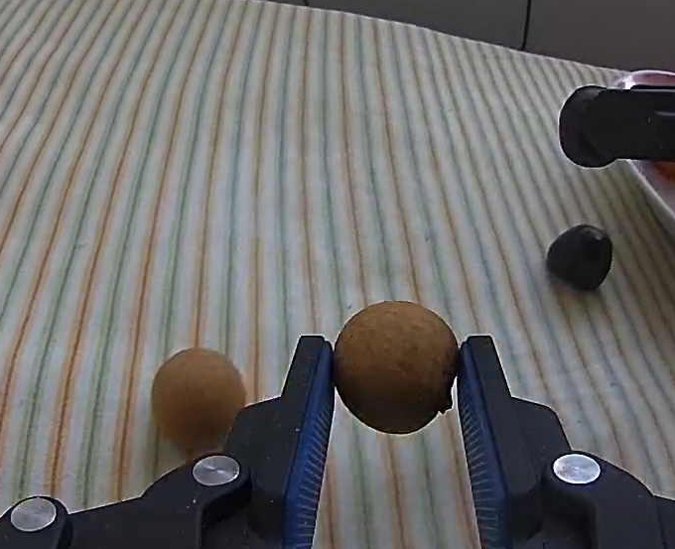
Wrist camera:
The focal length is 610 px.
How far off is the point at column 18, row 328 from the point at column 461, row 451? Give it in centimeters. 13.6 cm
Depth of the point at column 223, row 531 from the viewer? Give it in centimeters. 7.6 cm
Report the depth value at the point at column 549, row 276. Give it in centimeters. 22.6 cm
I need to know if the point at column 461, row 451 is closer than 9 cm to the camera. No
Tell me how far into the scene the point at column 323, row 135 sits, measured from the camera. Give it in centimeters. 25.7 cm
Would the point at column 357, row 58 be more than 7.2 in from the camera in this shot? Yes
